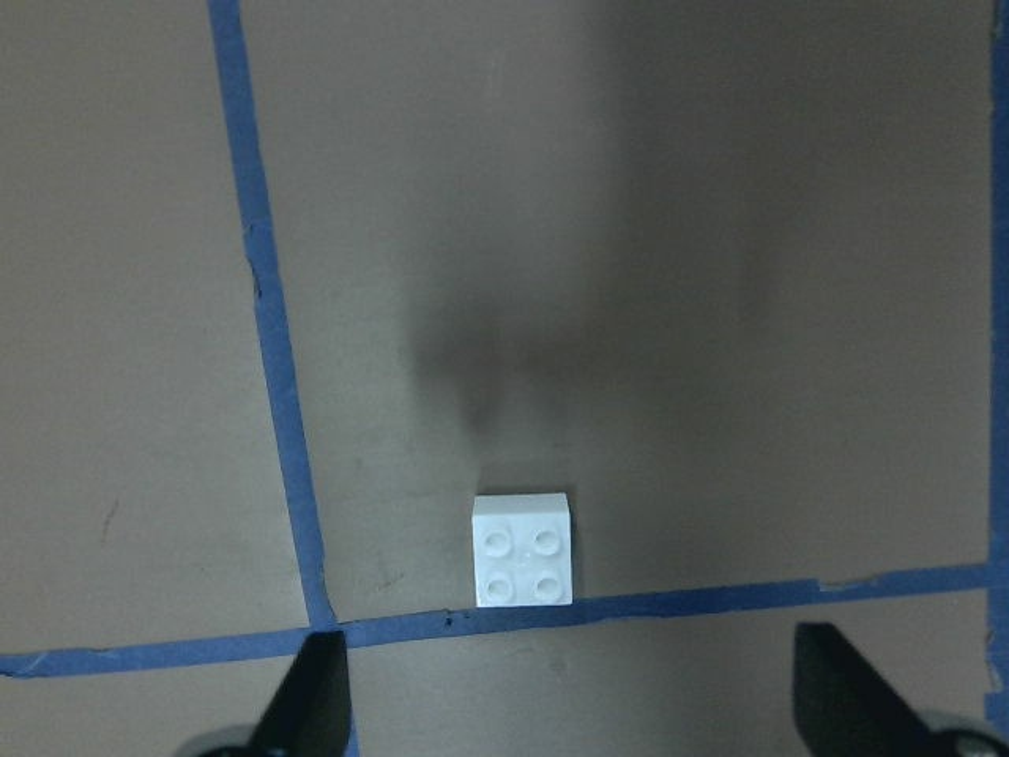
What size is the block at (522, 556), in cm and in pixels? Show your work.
True size ≈ 3.1 cm
Edge pixels: (520, 496), (524, 605)
Size in pixels = sqrt((524 - 520)^2 + (605 - 496)^2) = 109 px
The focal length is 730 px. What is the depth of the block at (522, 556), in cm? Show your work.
Depth = focal length * true size / size in pixels = 730 * 3.1 / 109 = 20.8 cm
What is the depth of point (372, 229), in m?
0.212
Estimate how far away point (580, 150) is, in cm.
20.6
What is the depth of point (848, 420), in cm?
21.8
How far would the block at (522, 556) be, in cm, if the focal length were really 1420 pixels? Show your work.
Depth = focal length * true size / size in pixels = 1420 * 3.1 / 109 = 40.4 cm
